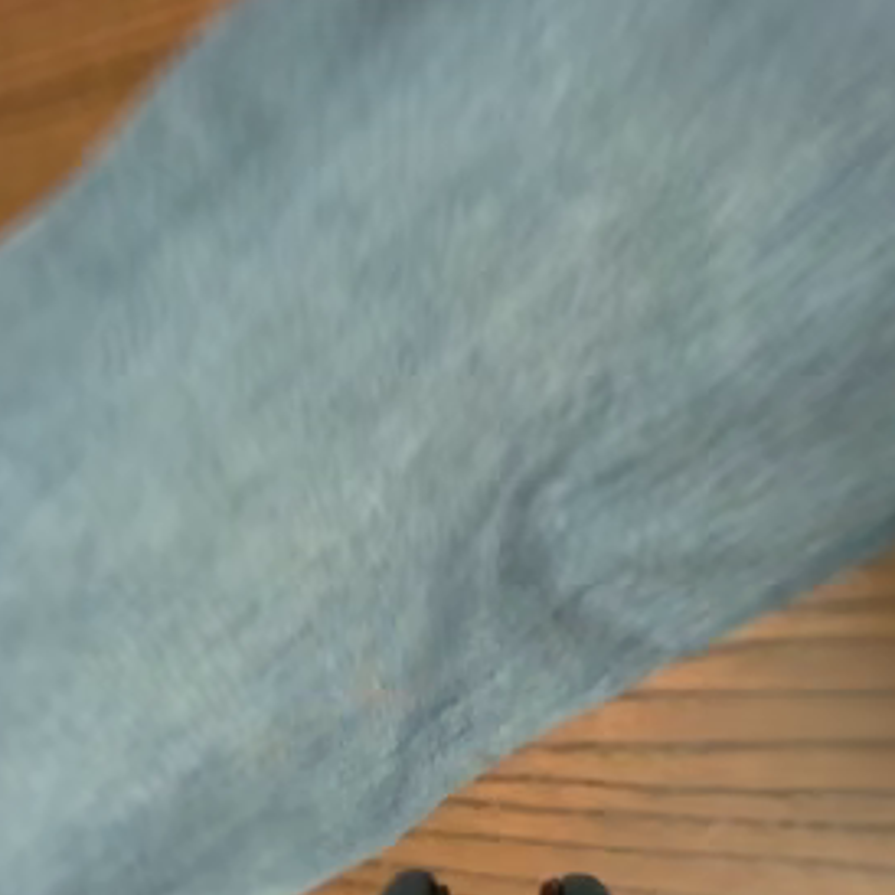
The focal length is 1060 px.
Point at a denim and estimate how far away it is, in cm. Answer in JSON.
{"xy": [576, 279], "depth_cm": 20.7}
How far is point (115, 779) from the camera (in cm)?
28.7
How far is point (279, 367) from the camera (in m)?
0.24
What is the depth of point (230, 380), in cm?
25.0
